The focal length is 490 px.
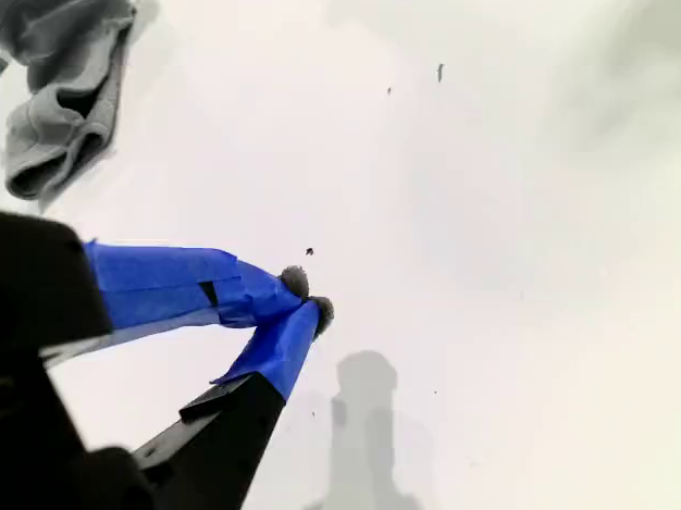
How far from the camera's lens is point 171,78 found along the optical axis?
0.353 m

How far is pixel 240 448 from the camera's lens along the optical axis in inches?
3.54

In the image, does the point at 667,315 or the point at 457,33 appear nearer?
the point at 667,315

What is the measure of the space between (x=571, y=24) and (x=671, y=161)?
2.56 inches

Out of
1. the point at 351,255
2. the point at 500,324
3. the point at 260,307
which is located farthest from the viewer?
the point at 351,255

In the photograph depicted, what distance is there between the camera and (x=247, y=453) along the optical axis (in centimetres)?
9.1

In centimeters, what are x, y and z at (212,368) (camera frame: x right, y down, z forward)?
(-5.5, 4.8, 21.1)

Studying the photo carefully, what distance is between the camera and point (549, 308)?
0.145m

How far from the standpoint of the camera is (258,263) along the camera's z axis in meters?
0.220

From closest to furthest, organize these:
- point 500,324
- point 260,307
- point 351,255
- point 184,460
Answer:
point 184,460 < point 260,307 < point 500,324 < point 351,255

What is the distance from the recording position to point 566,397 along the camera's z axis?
0.442 feet

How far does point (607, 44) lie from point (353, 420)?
5.96 inches

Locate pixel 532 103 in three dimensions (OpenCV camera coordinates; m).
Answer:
(0.067, -0.053, 0.171)

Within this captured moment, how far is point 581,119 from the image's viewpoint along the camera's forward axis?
0.159 meters

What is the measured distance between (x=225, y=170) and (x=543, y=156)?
16.5 centimetres

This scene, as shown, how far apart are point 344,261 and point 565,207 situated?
0.269 ft

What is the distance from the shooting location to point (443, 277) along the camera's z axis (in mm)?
168

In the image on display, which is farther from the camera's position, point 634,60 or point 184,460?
point 634,60

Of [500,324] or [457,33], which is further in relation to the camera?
[457,33]

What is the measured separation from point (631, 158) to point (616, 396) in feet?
0.229

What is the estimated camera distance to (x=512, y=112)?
175 mm

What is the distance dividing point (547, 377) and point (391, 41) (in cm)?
16.4

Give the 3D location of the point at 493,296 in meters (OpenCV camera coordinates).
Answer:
(0.049, 0.013, 0.156)
